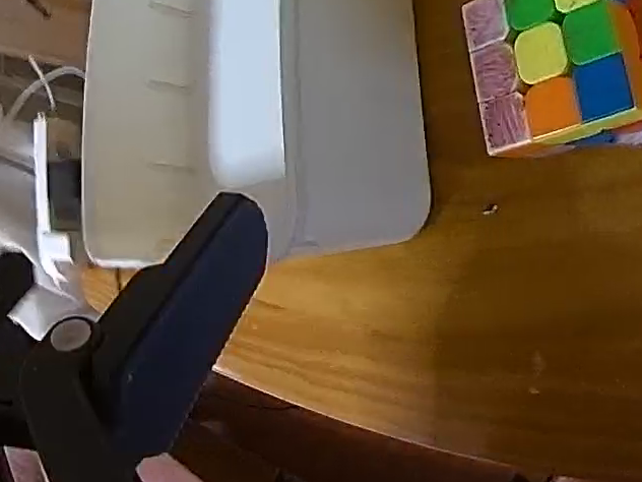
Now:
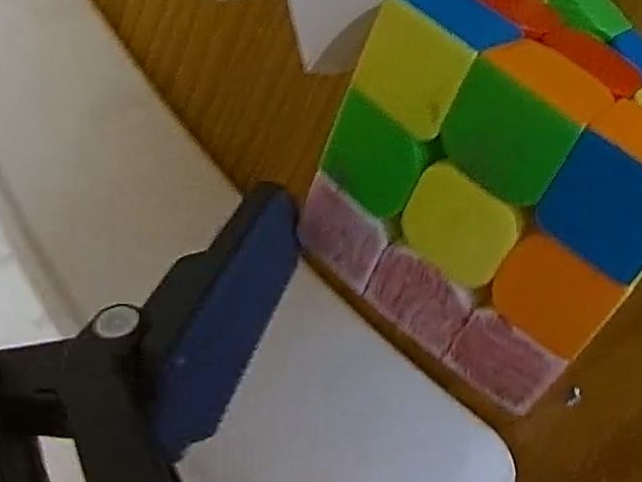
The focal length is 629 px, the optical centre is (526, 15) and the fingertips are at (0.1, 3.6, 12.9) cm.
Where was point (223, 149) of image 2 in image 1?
out of view
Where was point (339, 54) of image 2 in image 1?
out of view
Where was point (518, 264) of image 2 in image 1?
[551, 84]
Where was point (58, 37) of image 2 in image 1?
out of view
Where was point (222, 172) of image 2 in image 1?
out of view
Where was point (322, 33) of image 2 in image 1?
out of view
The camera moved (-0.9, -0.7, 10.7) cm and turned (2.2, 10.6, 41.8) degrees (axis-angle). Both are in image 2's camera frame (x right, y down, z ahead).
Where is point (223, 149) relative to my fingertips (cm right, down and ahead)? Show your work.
Same point in image 1: out of view, so can't triangulate
Estimated depth ≈ 19.7 cm
Right of the camera ≈ -10.5 cm
Down from the camera ≈ 4.7 cm
Offset = (right, down, depth) − fingertips = (-10.5, 4.7, 19.7) − (0.1, 3.6, 12.9) = (-10.6, 1.1, 6.8) cm
If I closed now, would that point be between the fingertips? no
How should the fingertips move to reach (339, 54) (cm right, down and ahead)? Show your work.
Same point in image 1: out of view, so can't triangulate
Estimated depth ≈ 14.2 cm
Right of the camera ≈ -4.4 cm
Down from the camera ≈ 0.9 cm
Offset = (right, down, depth) − fingertips = (-4.4, 0.9, 14.2) − (0.1, 3.6, 12.9) = (-4.5, -2.7, 1.3) cm
If I closed now, would that point be between the fingertips? no
